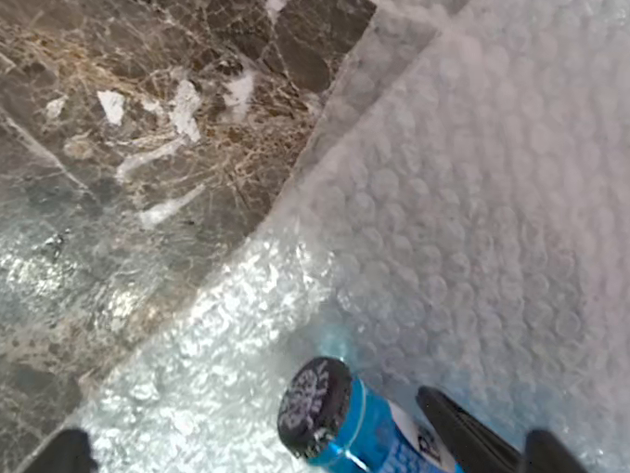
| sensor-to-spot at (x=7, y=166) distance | 7.3 in |
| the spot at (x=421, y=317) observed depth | 9.0 in |
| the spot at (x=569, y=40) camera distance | 8.1 in |
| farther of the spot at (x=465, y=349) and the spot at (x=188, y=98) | The spot at (x=465, y=349) |
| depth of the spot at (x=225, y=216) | 8.0 in |
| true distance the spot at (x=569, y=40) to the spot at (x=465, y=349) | 4.3 in |
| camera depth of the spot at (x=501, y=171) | 8.5 in |
